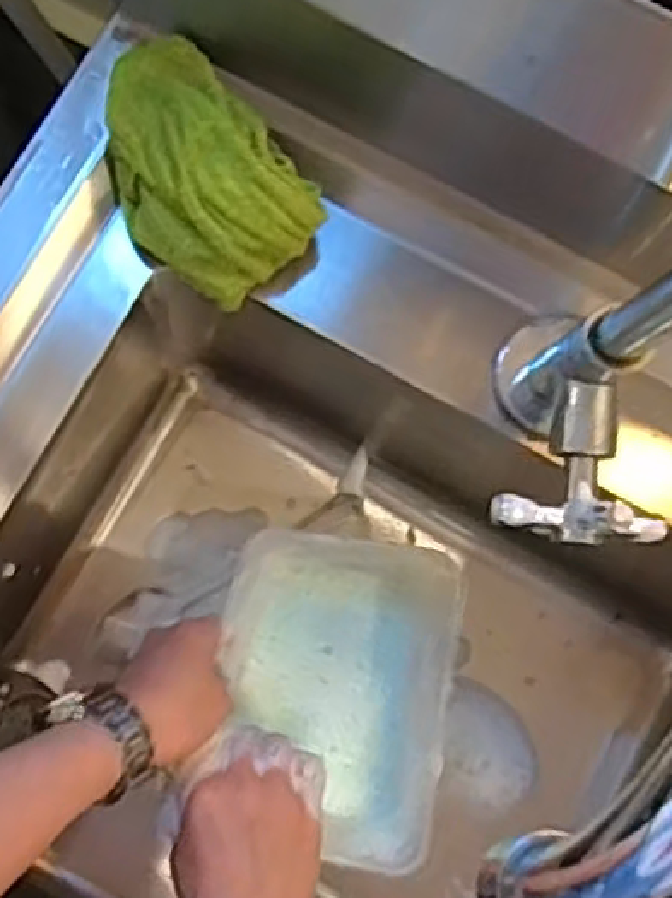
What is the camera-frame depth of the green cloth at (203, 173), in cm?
44.1
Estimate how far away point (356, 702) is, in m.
0.550
